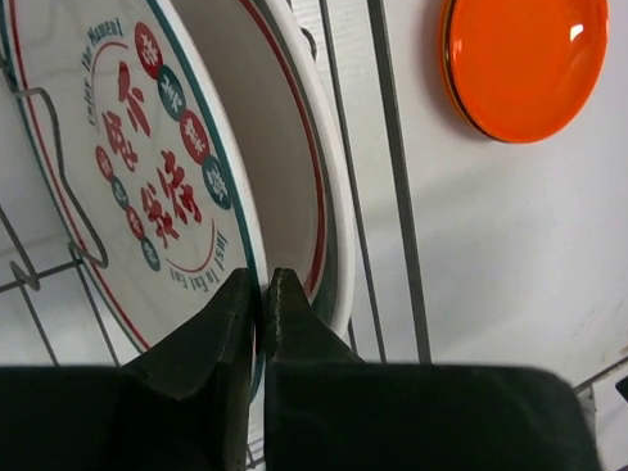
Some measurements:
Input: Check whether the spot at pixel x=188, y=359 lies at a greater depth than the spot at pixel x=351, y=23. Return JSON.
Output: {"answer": false}
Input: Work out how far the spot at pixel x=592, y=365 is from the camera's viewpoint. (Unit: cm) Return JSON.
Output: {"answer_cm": 55.8}
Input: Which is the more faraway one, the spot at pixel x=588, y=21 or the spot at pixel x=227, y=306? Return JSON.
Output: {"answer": "spot at pixel x=588, y=21"}
